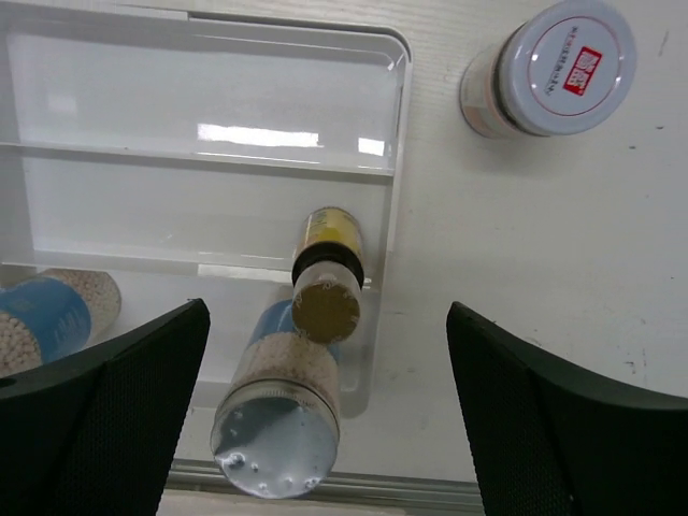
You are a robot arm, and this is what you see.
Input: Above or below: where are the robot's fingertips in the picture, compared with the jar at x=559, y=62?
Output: below
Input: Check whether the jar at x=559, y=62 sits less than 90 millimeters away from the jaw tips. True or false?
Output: false
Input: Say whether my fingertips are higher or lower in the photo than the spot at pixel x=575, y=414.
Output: higher
